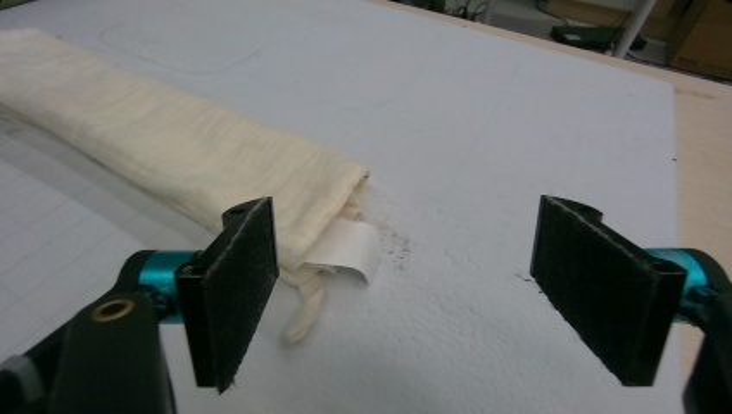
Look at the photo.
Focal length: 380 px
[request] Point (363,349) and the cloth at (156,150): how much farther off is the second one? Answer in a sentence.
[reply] The cloth at (156,150) is 43 mm farther back.
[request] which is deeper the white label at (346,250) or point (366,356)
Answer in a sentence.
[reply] That would be the white label at (346,250).
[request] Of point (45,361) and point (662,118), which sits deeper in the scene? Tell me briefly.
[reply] Point (662,118), I'd say.
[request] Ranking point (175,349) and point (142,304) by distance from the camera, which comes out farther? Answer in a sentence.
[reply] That's point (175,349).
